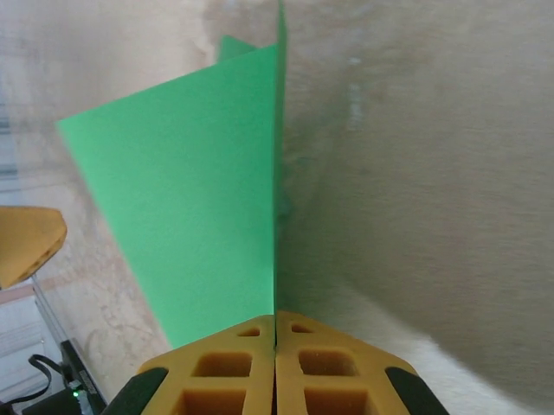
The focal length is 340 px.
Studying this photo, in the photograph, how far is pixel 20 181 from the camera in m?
0.515

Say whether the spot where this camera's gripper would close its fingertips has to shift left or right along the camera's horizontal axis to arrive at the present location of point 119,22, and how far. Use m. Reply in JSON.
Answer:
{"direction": "left", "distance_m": 0.085}

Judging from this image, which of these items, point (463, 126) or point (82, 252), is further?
point (82, 252)

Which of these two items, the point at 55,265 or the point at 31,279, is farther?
the point at 31,279

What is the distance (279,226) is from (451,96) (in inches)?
2.75

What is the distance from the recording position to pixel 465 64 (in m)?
0.074

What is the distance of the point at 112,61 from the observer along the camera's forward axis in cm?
20.0

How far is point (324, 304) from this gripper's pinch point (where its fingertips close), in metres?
0.028

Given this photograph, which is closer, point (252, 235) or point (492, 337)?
point (492, 337)

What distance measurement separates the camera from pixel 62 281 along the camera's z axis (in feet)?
1.411

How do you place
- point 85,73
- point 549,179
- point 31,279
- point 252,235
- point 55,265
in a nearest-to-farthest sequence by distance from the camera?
point 549,179
point 252,235
point 85,73
point 55,265
point 31,279

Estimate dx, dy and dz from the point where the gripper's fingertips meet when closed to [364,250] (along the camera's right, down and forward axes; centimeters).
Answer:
(2.6, -2.1, 0.7)

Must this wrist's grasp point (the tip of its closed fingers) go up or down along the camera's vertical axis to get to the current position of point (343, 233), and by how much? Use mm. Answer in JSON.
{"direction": "up", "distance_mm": 25}

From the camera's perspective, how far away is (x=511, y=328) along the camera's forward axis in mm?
77

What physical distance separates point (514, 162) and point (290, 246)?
0.239ft

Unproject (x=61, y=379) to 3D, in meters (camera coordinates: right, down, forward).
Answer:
(-0.288, 0.235, 0.457)

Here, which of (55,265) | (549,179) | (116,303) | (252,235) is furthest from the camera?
(55,265)

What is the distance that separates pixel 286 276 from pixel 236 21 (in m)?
0.094

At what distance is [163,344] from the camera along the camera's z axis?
0.226 metres

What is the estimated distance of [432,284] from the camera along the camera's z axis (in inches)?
3.47

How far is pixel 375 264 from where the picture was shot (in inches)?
3.91

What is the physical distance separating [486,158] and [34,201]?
54.1 centimetres

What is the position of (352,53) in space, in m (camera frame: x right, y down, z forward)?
(0.021, -0.041, 0.092)

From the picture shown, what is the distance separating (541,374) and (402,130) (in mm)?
63

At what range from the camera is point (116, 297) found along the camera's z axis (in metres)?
0.280

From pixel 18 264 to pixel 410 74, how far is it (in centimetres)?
25.6

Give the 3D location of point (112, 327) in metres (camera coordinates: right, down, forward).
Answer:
(-0.148, 0.111, 0.307)
